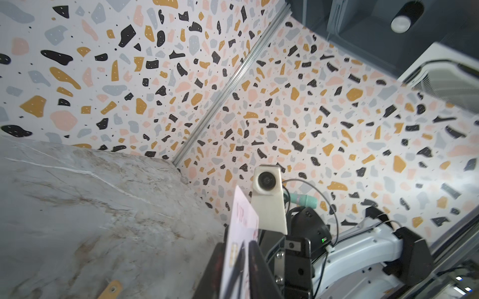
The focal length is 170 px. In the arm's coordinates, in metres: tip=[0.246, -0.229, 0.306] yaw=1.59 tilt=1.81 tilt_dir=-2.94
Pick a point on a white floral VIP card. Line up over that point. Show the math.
White floral VIP card: pixel (243, 224)
Where the gripper would land: (234, 255)
Offset right in the picture ≈ -0.007 m, ignoring height (the point only appears right of the landing spot because of the viewpoint)
Offset up in the picture ≈ -0.001 m
Picture right, in the arm's axes = (cos(yaw), sin(yaw)) = (cos(1.59), sin(1.59)) = (-0.019, 1.000)
Picture up, in the arm's axes = (-sin(yaw), cos(yaw)) = (-1.000, -0.019)
Move = offset right · picture right + offset up · picture up = -0.007 · (-0.019, 1.000) + (-0.001) · (-1.000, -0.019) = (0.001, -0.007) m
Target = tip + move = (0.246, -0.229) + (0.001, -0.007) = (0.247, -0.236) m
Length of the move = √(0.001² + (-0.007)²) = 0.007 m
Lined up to begin with (within 0.02 m)? 0.007 < 0.02, so yes
